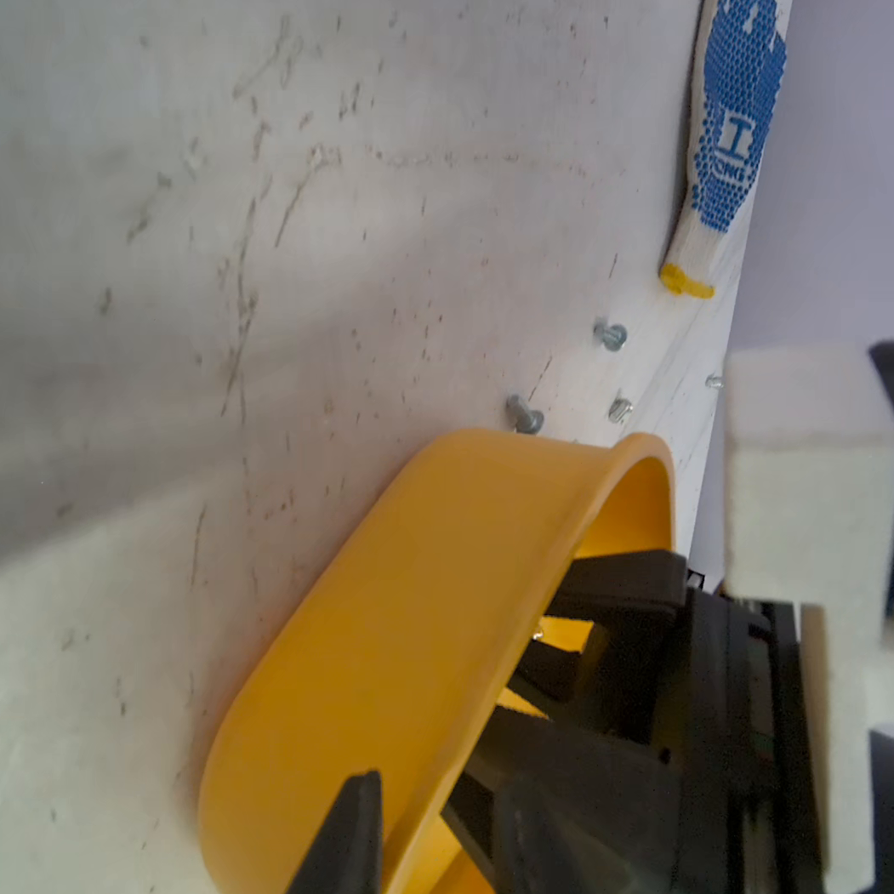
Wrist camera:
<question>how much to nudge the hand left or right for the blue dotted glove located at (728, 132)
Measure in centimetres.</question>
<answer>Right 15.5 cm</answer>
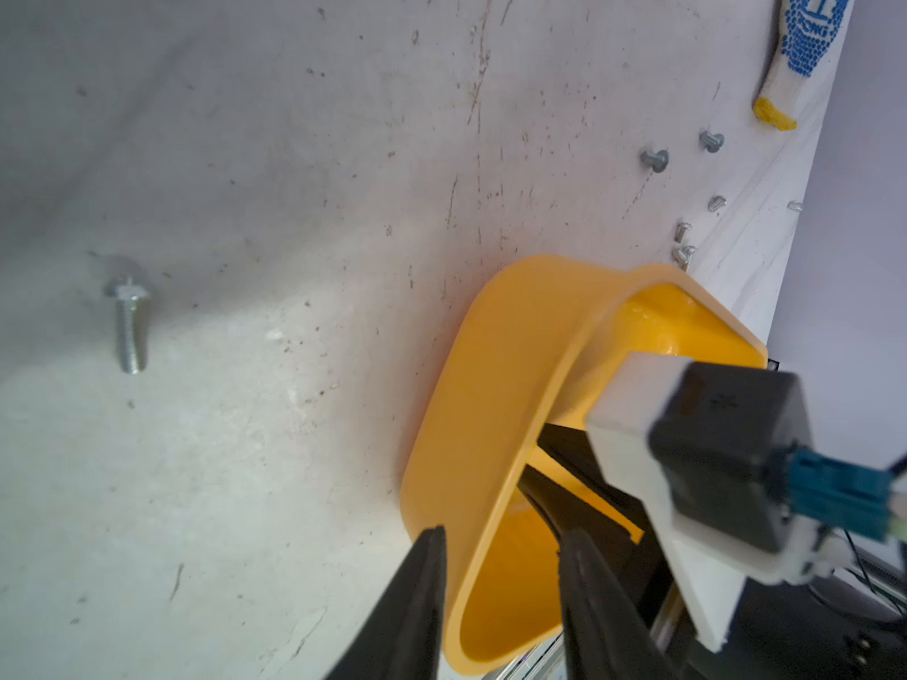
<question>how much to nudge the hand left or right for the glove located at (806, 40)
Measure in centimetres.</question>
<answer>Right 23.5 cm</answer>
